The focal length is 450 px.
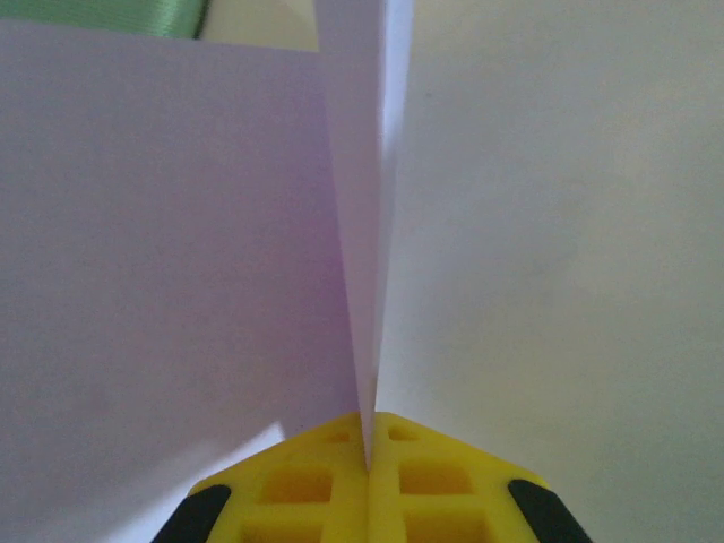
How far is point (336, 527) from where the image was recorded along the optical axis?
5.5 centimetres

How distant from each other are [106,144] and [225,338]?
0.060 m

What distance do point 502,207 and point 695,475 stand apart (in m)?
0.058

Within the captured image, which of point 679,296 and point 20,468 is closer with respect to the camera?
point 679,296

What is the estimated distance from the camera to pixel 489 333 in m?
0.096

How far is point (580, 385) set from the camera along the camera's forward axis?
85 millimetres

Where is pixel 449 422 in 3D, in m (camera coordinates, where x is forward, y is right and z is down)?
(0.106, 0.021, 0.036)

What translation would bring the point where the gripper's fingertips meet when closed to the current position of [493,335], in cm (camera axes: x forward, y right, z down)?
(0.2, 2.7, -2.1)

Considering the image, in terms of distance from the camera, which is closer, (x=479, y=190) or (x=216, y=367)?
(x=479, y=190)

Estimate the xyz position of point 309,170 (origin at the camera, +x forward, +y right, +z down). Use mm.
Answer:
(115, -14, -26)

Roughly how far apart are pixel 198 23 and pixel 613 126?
12.8cm

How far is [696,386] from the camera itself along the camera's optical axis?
73 mm

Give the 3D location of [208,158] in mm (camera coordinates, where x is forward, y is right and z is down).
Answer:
(116, -40, -29)

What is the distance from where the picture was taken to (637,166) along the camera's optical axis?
2.92 inches

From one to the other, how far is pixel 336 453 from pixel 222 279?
60 millimetres

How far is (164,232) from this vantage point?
11.5 centimetres

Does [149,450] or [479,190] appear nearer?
[479,190]

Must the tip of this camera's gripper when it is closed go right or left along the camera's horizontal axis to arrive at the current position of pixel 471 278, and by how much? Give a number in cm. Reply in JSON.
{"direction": "right", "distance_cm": 2.2}

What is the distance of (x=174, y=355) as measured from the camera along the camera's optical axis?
11.6 cm

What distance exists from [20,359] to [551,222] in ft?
0.434

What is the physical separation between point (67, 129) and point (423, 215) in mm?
95

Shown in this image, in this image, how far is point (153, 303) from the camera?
0.116 metres

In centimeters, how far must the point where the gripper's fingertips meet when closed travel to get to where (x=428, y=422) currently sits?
2.2

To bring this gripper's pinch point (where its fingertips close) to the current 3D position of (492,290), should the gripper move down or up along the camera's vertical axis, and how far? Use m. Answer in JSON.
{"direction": "up", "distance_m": 0.031}

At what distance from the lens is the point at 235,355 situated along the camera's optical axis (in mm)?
116
